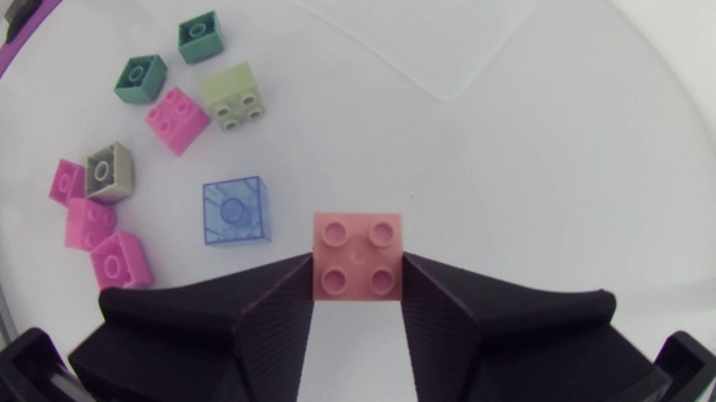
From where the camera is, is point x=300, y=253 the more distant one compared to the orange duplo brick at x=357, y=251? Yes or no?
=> Yes.
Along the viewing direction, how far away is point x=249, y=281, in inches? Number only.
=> 2.5
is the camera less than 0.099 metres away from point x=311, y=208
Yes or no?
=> No.
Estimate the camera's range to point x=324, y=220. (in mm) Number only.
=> 101
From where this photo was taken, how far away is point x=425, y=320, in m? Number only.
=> 0.072
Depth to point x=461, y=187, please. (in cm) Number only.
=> 17.0
